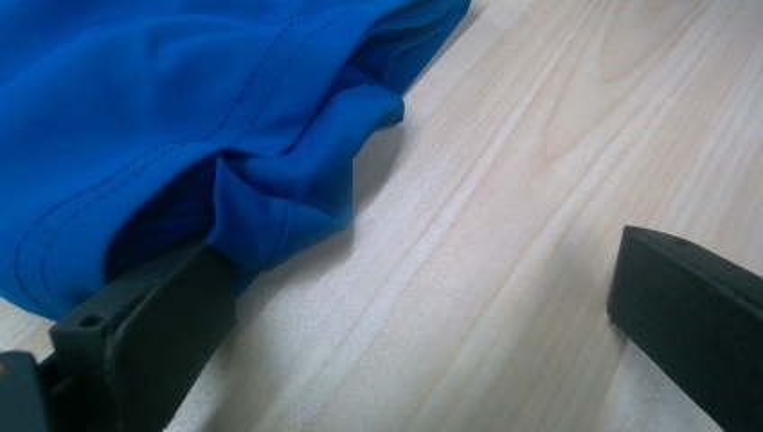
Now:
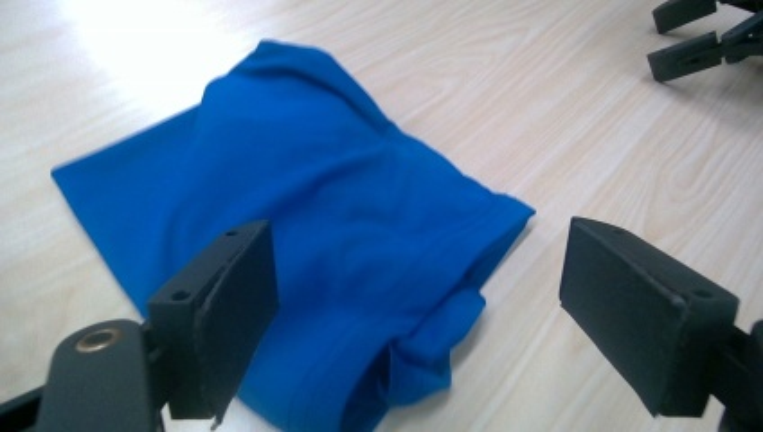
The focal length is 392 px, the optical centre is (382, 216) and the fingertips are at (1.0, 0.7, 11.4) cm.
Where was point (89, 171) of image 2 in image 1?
out of view
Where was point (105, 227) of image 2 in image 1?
out of view
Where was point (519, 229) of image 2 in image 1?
[457, 8]
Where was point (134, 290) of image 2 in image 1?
out of view
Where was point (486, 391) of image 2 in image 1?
[412, 232]
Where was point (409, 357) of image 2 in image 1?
[267, 185]
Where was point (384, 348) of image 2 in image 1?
[202, 163]
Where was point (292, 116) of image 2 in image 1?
out of view
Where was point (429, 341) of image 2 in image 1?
[301, 160]
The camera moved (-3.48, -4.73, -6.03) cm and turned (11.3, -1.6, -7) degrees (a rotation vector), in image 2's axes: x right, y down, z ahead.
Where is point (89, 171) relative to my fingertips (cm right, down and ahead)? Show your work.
Match in image 1: out of view, so can't triangulate
Depth by eye ≈ 21.0 cm
Right of the camera ≈ -15.9 cm
Down from the camera ≈ -2.4 cm
Offset = (right, down, depth) - fingertips = (-15.9, -2.4, 21.0) - (1.0, 0.7, 11.4) = (-16.9, -3.1, 9.6) cm
Between the fingers? no
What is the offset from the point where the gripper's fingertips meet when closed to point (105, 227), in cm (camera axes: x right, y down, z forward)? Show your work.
Match in image 1: out of view, so can't triangulate
Depth by eye ≈ 19.5 cm
Right of the camera = (x - centre x) * depth / focal length = (105 - 382) * 19.5 / 392 = -13.8 cm
Down from the camera = (y - centre y) * depth / focal length = (227 - 216) * 19.5 / 392 = 0.5 cm
Offset = (right, down, depth) - fingertips = (-13.8, 0.5, 19.5) - (1.0, 0.7, 11.4) = (-14.8, -0.2, 8.1) cm
Between the fingers? no
